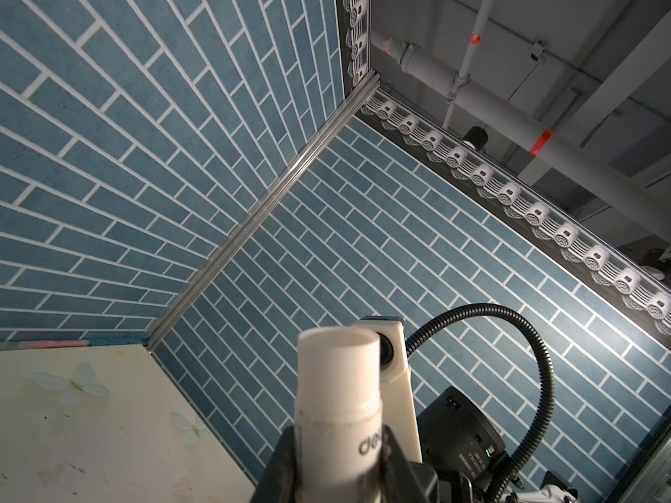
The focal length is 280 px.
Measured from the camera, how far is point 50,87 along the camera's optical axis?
35.1 cm

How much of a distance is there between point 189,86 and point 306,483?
0.553 meters

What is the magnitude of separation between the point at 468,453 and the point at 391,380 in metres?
0.099

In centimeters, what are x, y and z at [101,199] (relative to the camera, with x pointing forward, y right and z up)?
(46.5, -38.0, 7.8)

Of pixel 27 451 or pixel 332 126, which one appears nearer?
pixel 27 451

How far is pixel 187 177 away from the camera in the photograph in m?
0.570

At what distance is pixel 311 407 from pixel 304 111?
75.5cm

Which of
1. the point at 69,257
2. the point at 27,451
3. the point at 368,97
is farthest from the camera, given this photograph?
the point at 368,97

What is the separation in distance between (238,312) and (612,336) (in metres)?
0.909

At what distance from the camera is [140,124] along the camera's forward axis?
45.1 centimetres

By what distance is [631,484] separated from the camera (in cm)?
53.9

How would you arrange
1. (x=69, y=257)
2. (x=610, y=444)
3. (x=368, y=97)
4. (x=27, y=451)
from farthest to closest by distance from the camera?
(x=368, y=97) > (x=610, y=444) > (x=69, y=257) > (x=27, y=451)

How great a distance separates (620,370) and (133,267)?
42.84 inches

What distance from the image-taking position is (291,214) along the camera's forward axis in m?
0.808

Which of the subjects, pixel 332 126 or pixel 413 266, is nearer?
pixel 413 266

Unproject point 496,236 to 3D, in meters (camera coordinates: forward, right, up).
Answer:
(0.717, 0.407, 0.032)

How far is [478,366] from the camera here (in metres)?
0.650

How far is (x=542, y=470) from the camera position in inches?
23.02

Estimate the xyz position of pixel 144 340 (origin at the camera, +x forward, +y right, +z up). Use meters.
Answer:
(0.738, -0.510, -0.222)

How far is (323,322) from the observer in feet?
2.368

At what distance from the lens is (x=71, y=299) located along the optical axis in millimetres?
525

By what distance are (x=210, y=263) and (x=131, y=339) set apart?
0.259 meters

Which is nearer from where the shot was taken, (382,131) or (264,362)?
(264,362)
